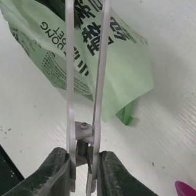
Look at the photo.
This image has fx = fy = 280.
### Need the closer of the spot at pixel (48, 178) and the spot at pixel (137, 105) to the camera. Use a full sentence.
From the camera's viewpoint, the closer of the spot at pixel (48, 178) and the spot at pixel (137, 105) is the spot at pixel (48, 178).

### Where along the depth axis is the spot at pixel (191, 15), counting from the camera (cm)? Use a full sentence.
In camera coordinates, the spot at pixel (191, 15) has a depth of 38.3 cm.

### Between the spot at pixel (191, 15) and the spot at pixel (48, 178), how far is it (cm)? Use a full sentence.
Taking depth into account, the spot at pixel (48, 178) and the spot at pixel (191, 15) are 34.7 cm apart.

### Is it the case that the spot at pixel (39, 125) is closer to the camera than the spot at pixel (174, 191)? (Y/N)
N.

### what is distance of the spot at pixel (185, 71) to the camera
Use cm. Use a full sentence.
The depth of the spot at pixel (185, 71) is 36.8 cm.

